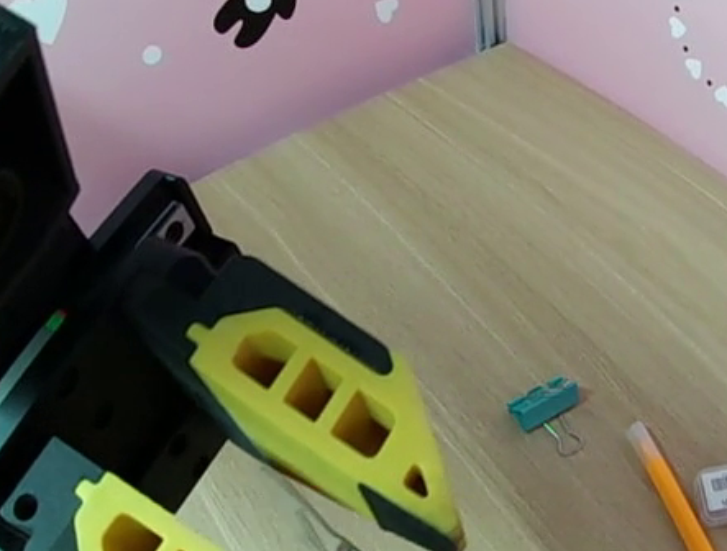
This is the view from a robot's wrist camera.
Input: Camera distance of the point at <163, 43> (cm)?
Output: 74.1 cm
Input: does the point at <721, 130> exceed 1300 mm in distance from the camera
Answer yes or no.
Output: no
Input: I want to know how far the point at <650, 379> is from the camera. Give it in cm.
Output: 51.3 cm
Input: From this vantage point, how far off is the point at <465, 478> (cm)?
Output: 48.1 cm
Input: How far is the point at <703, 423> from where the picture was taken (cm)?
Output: 47.7 cm
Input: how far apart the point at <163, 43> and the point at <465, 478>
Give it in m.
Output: 0.574 m
